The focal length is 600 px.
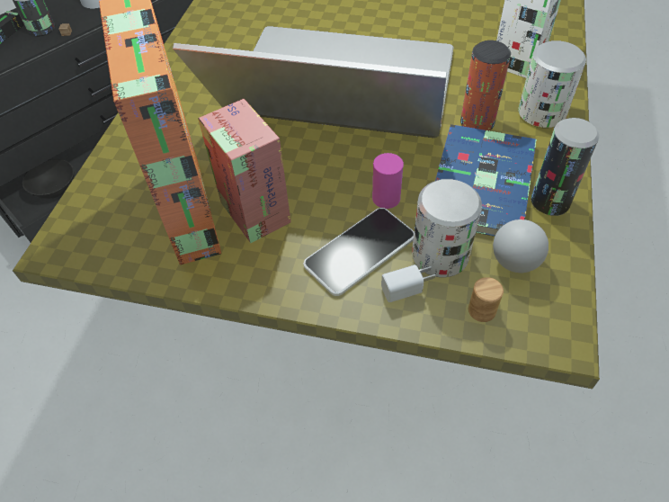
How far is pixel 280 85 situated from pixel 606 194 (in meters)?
1.458

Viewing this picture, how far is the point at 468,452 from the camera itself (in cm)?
145.0

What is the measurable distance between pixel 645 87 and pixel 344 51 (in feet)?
5.498

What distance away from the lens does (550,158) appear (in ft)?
2.481

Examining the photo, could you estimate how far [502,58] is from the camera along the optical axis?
82.2 cm

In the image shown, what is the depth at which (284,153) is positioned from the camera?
3.000ft

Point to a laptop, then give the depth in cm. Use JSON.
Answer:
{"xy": [330, 80], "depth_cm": 77.4}

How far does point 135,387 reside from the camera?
1.578 m

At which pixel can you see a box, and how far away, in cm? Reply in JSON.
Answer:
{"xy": [246, 168], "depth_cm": 71.0}

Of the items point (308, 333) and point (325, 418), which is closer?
point (308, 333)

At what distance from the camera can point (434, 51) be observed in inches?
40.84

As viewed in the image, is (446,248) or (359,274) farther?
(359,274)

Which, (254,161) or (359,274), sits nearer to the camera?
(254,161)

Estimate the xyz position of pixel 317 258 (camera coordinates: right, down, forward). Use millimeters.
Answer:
(-22, 10, 782)

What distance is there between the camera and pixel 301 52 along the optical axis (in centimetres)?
104.8

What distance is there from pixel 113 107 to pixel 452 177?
1355 millimetres

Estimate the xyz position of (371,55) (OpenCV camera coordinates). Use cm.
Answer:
(6.5, -33.8, 103.7)

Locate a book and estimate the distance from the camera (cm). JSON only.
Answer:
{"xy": [490, 172], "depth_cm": 85.5}

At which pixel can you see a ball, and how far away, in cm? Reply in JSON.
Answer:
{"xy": [521, 246], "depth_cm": 72.1}

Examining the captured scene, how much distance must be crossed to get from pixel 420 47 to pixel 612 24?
185.5 centimetres

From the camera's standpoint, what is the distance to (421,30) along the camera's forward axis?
1098 millimetres
